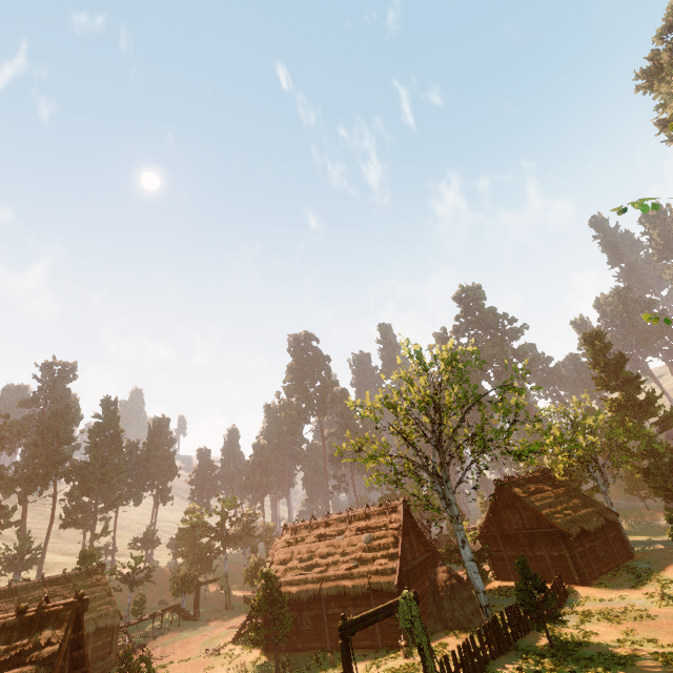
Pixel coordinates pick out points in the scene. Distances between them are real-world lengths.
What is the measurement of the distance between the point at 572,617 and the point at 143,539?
70.1 meters

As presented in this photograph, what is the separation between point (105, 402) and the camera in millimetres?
71375

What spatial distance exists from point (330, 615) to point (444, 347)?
67.2ft

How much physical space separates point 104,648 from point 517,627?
112 ft

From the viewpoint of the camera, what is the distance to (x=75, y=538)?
7912 centimetres

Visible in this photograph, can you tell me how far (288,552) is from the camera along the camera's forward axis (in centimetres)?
2884

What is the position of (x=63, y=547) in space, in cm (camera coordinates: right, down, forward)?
(-6092, 4707, 7512)

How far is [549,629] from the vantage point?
1828 cm

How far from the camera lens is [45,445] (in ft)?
206

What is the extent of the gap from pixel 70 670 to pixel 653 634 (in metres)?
28.2

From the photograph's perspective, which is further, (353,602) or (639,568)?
(639,568)

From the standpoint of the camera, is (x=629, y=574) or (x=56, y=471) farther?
(x=56, y=471)

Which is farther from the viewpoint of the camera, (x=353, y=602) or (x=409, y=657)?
(x=353, y=602)

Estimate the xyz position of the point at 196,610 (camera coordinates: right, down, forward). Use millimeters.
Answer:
(-16909, 32995, 40531)

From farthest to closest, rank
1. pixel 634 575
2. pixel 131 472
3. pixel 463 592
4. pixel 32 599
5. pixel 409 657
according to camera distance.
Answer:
pixel 131 472 > pixel 32 599 > pixel 634 575 > pixel 463 592 > pixel 409 657

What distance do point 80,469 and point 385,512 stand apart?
62.9 meters

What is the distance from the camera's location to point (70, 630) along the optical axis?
14.6 meters

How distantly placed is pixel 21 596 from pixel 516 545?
4255 centimetres

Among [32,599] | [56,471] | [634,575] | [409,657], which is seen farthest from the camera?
[56,471]

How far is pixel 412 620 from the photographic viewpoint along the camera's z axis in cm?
1322

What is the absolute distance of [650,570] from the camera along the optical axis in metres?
25.2

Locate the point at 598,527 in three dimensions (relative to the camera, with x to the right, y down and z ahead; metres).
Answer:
(22.50, 16.37, 28.86)

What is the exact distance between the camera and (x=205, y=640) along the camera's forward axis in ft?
100
